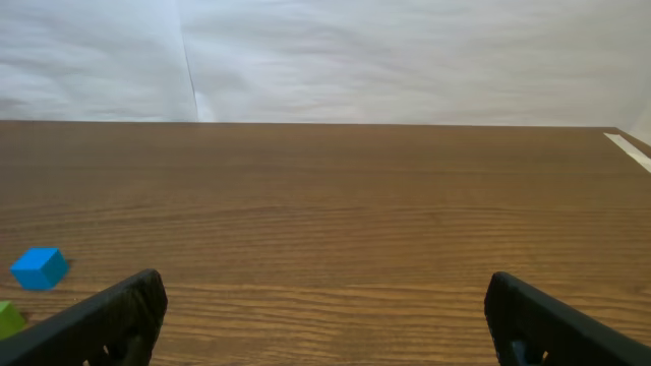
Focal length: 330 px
- How far away does the blue cube sit from the point where this was shot?
- 294 mm.
- Should the hand be moved left or right to match up with the blue cube?
- Left.
